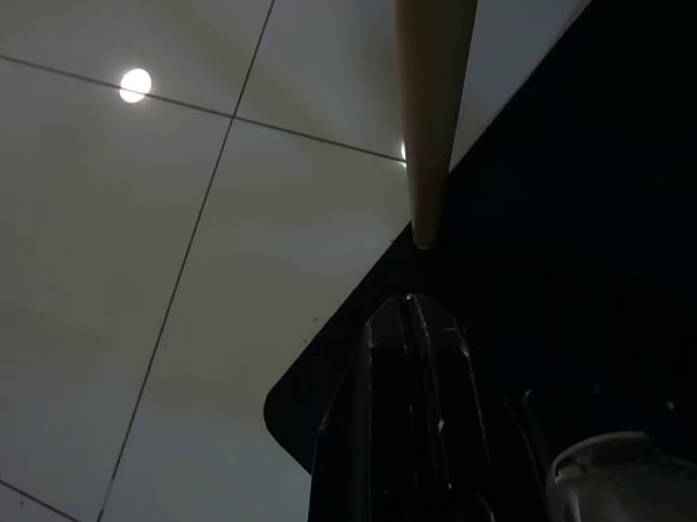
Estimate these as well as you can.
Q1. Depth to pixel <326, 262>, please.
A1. 71.2 centimeters

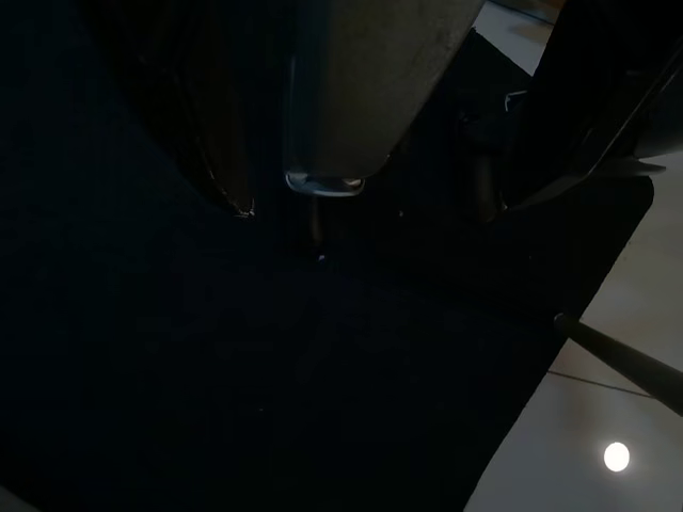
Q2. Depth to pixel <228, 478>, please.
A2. 57.4 centimeters

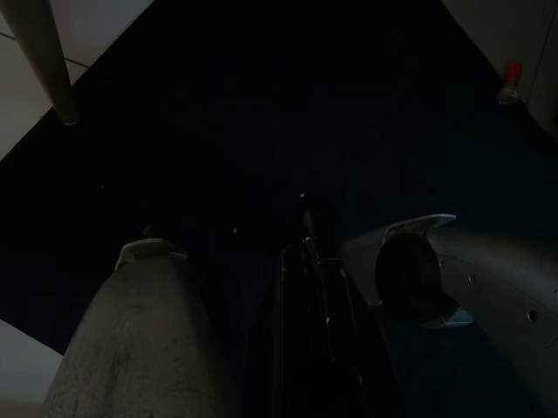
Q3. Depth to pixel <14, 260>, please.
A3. 55.4 centimeters

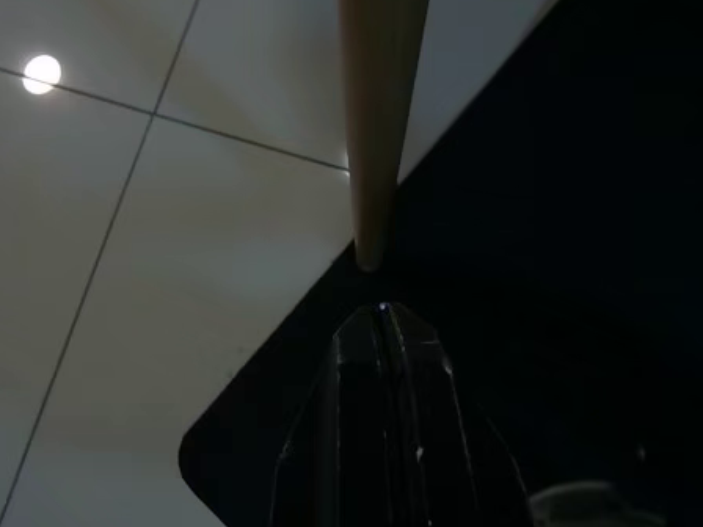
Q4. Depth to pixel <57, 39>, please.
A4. 82.3 centimeters

